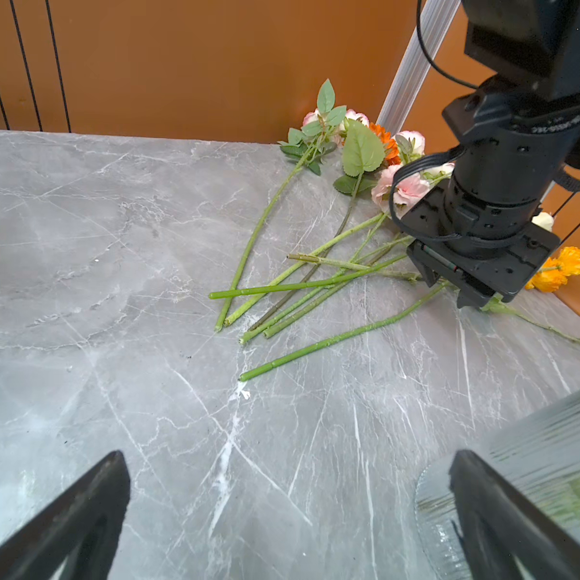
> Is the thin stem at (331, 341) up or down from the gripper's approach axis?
down
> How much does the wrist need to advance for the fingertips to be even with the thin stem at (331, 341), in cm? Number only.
18.9
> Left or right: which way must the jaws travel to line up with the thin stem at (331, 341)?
right
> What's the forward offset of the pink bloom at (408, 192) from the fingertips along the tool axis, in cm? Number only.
37.7
